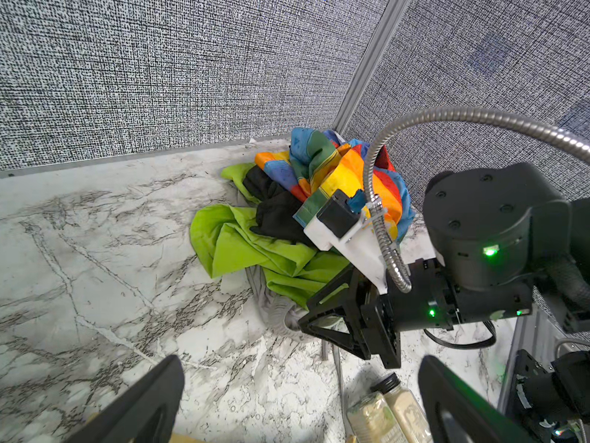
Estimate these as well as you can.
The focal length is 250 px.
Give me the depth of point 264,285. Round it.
approximately 38 cm
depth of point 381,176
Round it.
approximately 41 cm
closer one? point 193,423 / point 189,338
point 193,423
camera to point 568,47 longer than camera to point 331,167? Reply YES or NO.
YES
